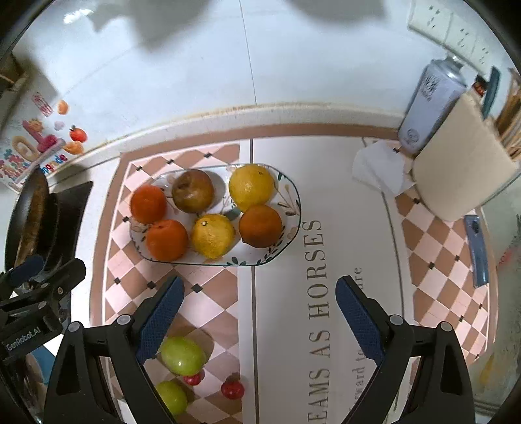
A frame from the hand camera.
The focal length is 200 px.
The width of the brown fruit at (261, 222) is 5.2 cm.
Of the floral plate at (285, 201) and the red fruit at (232, 389), the more distant from the viewpoint is the floral plate.
